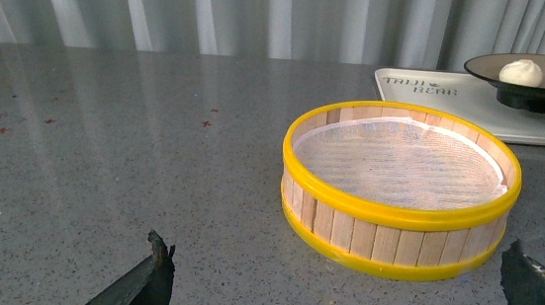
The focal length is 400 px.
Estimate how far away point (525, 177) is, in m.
0.467
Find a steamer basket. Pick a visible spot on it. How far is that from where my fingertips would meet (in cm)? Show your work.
Where the fingertips would meet: pixel (332, 263), depth: about 10.2 cm
Steamer basket: pixel (401, 243), depth: about 29.5 cm
Ahead = object depth - fingertip depth = 29.5 - 10.2 = 19.3 cm
Right of the fingertips: about 6.8 cm
Down from the fingertips: about 2.6 cm
Distance = sqrt(ahead^2 + right^2 + down^2) = sqrt(19.3^2 + 6.8^2 + 2.6^2) = 20.6 cm
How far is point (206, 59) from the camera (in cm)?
80.6
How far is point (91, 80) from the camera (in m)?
0.674
